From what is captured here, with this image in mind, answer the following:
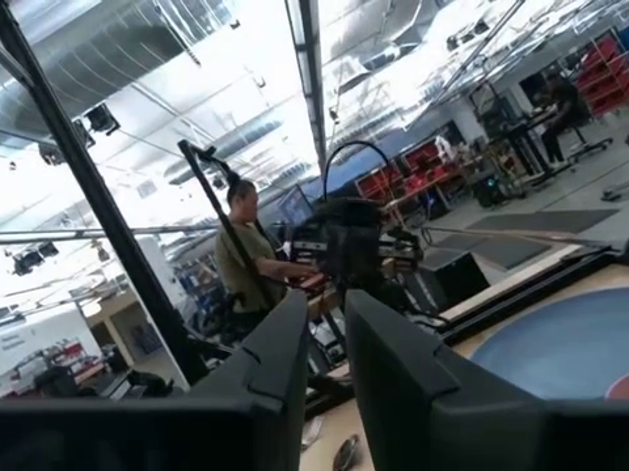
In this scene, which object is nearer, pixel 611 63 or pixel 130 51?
pixel 130 51

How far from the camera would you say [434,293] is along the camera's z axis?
2953mm

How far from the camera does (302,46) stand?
4.076 m

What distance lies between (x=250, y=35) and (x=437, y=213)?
3.126 meters

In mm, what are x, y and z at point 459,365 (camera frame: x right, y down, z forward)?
(24, 21, 70)

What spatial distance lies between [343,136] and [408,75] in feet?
3.729

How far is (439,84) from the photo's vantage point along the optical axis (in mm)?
5491

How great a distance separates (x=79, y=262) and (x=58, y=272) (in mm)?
236

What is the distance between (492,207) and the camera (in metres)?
5.587

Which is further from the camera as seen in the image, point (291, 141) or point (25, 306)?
point (291, 141)

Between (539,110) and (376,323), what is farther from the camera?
(539,110)

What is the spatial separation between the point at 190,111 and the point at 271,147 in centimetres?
117.2

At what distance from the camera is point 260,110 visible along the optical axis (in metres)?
5.162

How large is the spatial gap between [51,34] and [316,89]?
9.951ft

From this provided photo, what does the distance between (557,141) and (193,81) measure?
445.2 cm

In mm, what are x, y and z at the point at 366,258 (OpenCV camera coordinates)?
(71, 32, 595)

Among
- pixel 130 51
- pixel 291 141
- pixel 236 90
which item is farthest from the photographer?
pixel 291 141

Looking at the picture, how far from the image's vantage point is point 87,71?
8.463 ft

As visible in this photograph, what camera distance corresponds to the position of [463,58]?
17.892 feet

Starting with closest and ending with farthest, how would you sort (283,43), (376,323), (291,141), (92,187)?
(376,323) < (92,187) < (283,43) < (291,141)

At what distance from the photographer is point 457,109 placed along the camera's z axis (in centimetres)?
552.0

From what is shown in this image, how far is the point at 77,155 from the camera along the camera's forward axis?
0.848m

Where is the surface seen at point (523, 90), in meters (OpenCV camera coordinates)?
(2.624, -1.820, 5.428)
